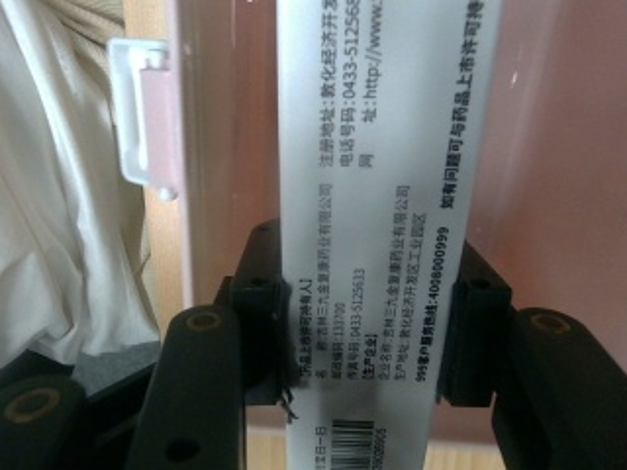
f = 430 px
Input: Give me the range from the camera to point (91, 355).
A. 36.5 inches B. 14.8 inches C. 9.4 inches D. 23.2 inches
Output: B
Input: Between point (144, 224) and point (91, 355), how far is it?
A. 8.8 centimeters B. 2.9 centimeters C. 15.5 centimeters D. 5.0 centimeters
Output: C
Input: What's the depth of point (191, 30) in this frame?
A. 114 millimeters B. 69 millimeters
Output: A
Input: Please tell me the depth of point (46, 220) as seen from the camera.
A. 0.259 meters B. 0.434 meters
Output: A
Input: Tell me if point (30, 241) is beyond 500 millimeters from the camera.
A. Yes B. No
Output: B
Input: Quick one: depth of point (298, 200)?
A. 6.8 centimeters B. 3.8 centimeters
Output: A
